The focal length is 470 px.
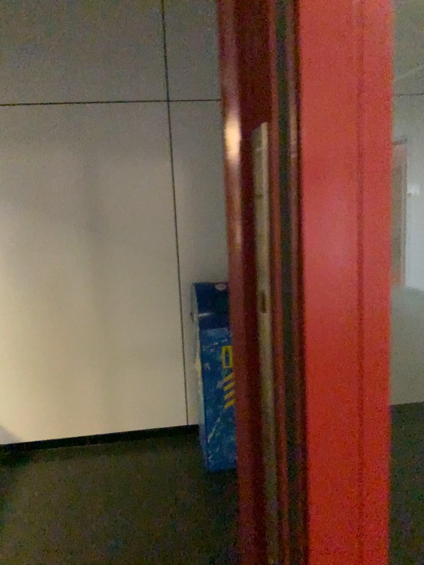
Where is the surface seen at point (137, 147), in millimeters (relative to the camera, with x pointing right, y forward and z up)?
(-449, 2857, 778)

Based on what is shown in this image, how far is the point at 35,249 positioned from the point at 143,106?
1.09 m

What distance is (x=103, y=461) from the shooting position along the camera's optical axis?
2.86 meters

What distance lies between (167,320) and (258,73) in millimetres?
2792

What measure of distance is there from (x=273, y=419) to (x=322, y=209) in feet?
0.48

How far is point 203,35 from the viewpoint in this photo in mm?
2775

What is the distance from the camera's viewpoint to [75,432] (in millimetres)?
3080

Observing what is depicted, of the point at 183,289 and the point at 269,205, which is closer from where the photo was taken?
the point at 269,205

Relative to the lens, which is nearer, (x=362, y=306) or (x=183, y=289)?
(x=362, y=306)

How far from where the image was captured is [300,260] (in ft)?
0.94

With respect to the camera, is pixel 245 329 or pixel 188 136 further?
pixel 188 136

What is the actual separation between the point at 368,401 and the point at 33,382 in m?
3.02

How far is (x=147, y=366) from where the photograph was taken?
10.1 feet

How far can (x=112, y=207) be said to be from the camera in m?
2.89

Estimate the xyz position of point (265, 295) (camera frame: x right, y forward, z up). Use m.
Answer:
(0.04, 0.32, -0.01)

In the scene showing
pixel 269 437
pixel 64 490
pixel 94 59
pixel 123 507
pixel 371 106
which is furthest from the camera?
pixel 94 59

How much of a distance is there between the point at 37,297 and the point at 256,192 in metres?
2.85

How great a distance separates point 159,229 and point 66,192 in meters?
0.60

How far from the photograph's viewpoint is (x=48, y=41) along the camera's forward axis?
2.72 meters

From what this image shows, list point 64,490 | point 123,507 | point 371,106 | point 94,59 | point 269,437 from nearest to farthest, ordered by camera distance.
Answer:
1. point 371,106
2. point 269,437
3. point 123,507
4. point 64,490
5. point 94,59

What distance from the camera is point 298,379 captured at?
0.30 meters

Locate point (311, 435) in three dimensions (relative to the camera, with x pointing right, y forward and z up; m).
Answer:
(0.07, 0.31, -0.10)

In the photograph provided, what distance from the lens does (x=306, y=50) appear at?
0.26 meters
